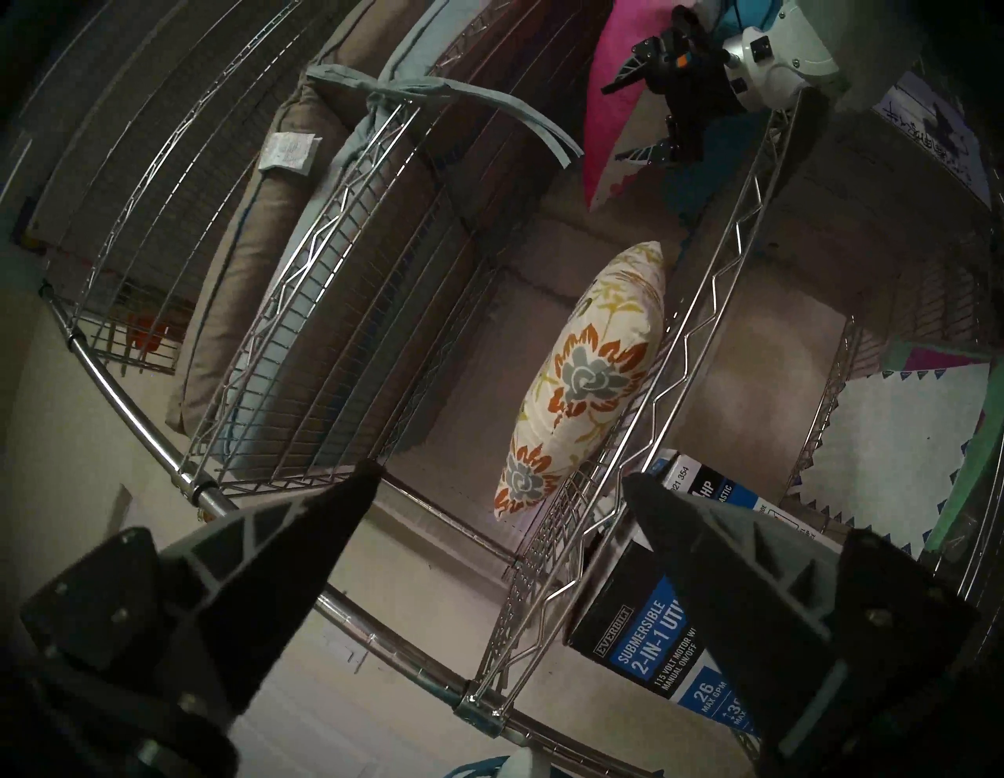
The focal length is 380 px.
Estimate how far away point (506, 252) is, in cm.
86.5
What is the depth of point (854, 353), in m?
0.646
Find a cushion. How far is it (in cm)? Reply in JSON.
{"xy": [594, 371], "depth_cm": 32.9}
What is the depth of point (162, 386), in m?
0.999
